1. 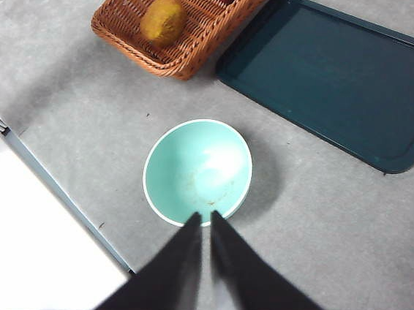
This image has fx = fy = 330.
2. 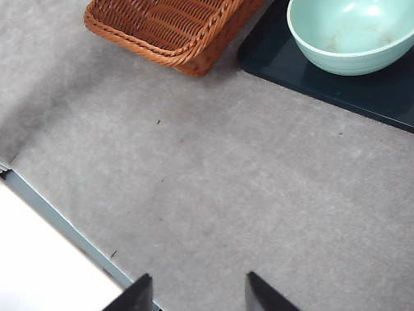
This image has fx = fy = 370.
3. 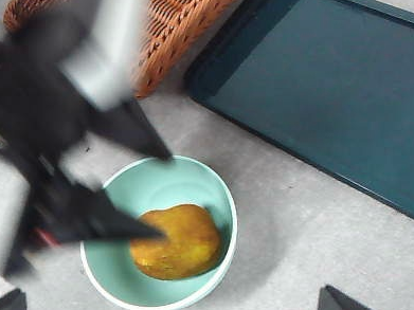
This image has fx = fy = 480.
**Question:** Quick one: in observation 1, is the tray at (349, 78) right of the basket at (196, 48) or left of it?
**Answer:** right

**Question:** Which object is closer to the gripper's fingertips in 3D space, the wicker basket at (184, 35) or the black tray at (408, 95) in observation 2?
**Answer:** the black tray

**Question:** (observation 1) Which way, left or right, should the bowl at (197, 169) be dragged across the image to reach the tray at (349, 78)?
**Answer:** right

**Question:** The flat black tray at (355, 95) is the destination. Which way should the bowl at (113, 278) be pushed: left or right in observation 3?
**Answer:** right

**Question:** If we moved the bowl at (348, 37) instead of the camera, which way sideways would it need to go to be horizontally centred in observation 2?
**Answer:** left

